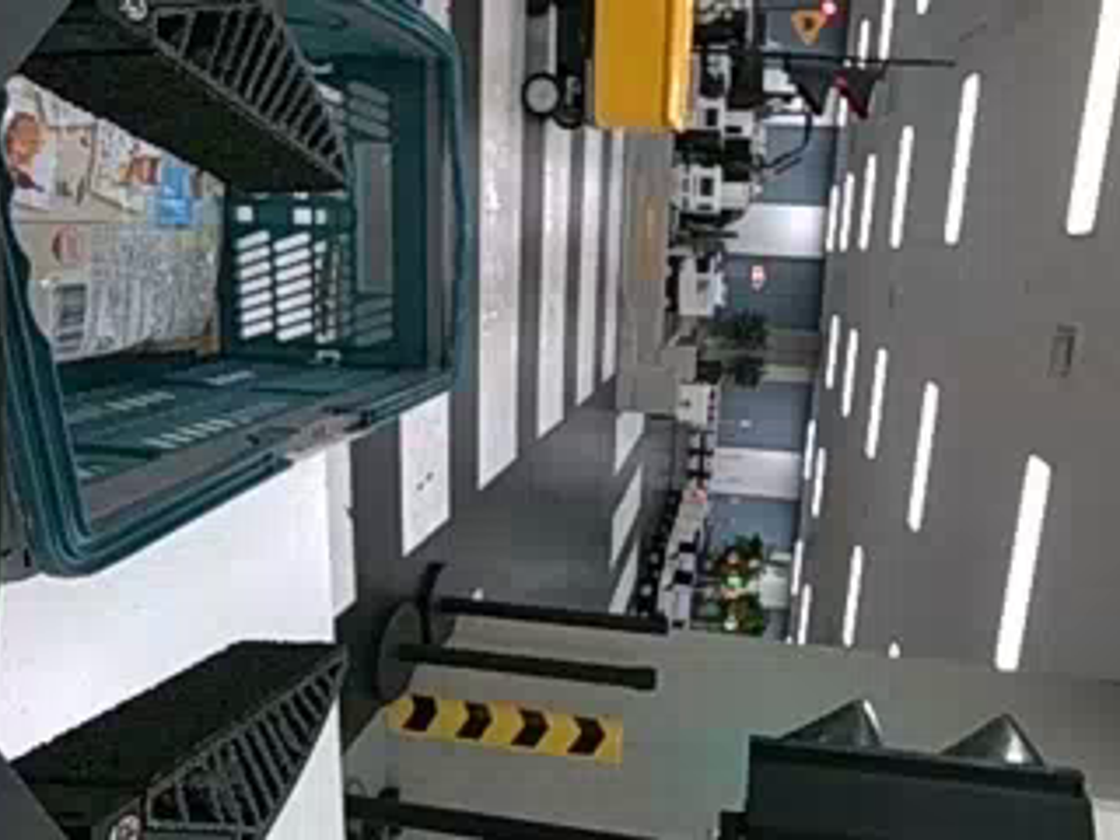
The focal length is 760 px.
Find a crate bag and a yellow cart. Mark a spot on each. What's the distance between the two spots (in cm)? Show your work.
Crate bag: at (138, 292), depth ≈ 36.0 cm
Yellow cart: at (638, 61), depth ≈ 331.4 cm
Offset across the image ≈ 151.9 cm
Depth offset = 331.4 − 36.0 = 295.4 cm
Total distance = √(offset across the image² + depth offset²) = √(151.9² + 295.4²) = 332.2 cm
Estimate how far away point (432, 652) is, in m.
2.459
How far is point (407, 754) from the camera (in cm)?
254.8
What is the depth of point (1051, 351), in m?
3.904
